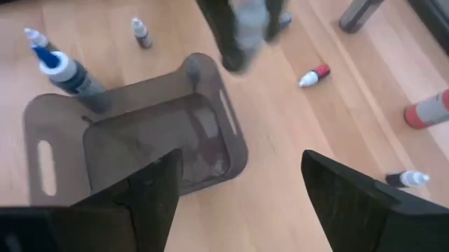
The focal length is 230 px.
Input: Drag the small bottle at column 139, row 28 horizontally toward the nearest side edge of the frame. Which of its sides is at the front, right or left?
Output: Left
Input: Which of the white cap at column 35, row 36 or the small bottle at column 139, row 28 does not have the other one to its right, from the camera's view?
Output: The small bottle
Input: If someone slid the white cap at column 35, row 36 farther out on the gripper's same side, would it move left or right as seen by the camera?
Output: Left
